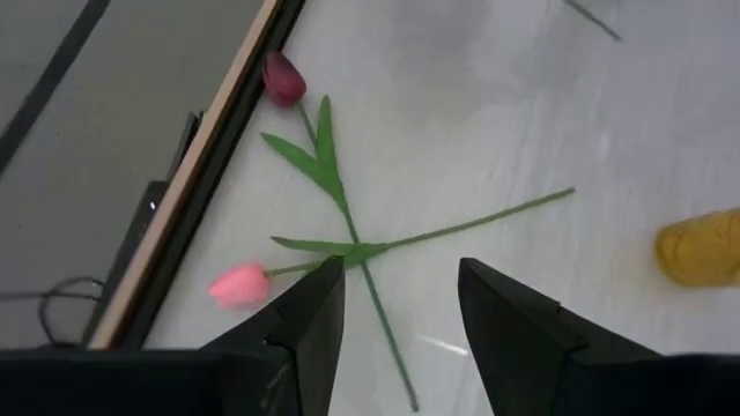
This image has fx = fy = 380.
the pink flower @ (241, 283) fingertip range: 8.8 in.
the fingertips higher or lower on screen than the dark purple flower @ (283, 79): Lower.
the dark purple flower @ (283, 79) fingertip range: 11.1 in.
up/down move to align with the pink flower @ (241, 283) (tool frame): 3.9 in down.
